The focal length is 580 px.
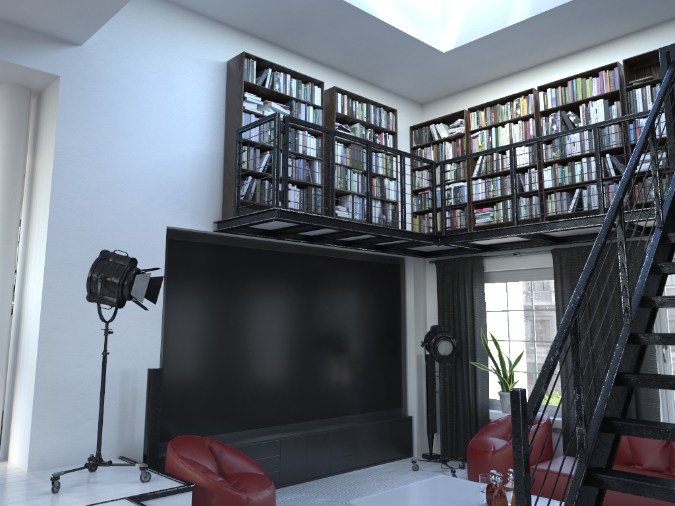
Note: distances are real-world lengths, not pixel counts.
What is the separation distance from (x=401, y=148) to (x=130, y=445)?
4.67 m

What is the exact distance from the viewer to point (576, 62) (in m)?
6.39

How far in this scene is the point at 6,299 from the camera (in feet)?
15.1

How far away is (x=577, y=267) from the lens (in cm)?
603

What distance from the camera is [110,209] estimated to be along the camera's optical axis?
189 inches

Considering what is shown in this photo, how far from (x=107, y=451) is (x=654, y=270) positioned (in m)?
4.07

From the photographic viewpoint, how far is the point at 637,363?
108 inches

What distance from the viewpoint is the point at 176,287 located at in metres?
5.26

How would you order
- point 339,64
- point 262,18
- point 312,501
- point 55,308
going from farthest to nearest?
point 339,64, point 262,18, point 312,501, point 55,308

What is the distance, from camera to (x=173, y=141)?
208 inches

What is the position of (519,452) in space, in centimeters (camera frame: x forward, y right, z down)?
(195, 61, 75)

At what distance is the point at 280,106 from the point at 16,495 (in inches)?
153

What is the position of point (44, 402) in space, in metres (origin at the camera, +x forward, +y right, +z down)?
(4.30, -2.16, 1.27)

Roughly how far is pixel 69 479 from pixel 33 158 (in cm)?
261

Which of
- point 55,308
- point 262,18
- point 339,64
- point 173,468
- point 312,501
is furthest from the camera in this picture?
point 339,64

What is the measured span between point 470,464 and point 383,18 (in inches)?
176

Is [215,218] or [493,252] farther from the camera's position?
[493,252]

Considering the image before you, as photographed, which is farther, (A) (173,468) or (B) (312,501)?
(B) (312,501)

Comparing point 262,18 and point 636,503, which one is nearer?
point 636,503

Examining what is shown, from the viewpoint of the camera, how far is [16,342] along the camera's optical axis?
471 centimetres

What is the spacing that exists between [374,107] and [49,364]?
4323mm

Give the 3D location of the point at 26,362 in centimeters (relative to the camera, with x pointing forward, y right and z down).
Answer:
(446, -237, 102)

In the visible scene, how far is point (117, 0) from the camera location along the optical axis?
162 inches
